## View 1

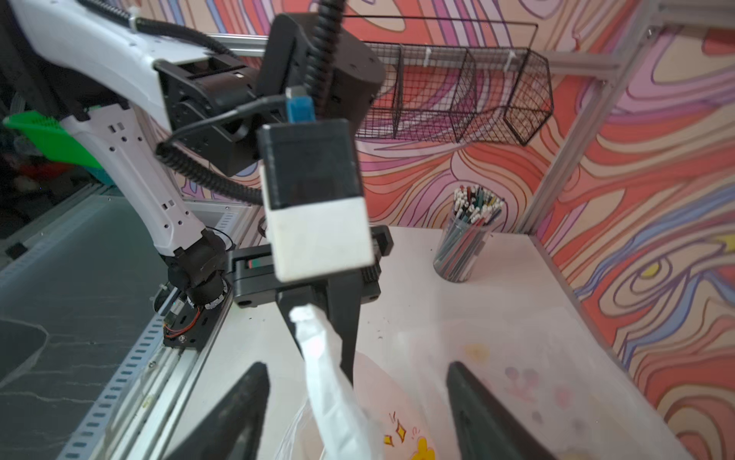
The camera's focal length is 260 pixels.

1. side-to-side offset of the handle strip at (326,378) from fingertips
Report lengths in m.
0.010 left
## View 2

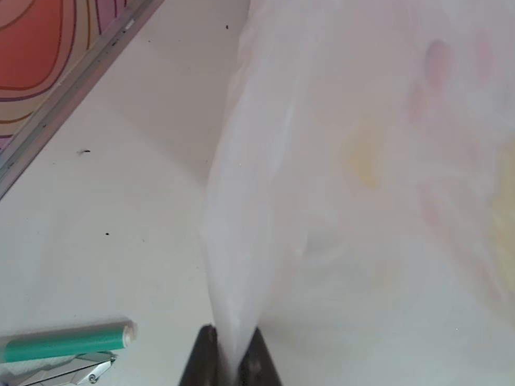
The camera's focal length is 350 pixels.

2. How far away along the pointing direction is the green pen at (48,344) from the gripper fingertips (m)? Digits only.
0.123
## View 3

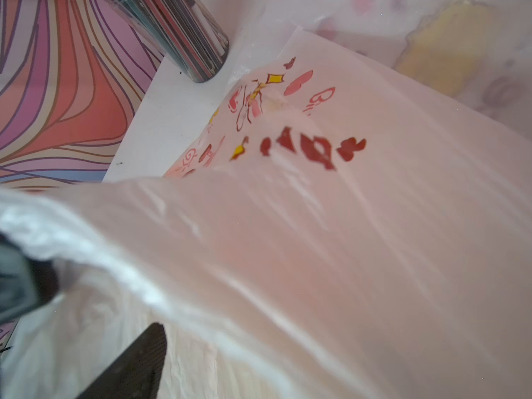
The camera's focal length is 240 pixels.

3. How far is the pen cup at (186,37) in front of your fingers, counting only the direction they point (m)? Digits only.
0.311
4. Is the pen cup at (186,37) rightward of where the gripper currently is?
Nope.
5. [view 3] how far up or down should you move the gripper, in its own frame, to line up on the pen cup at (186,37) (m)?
0.130 up
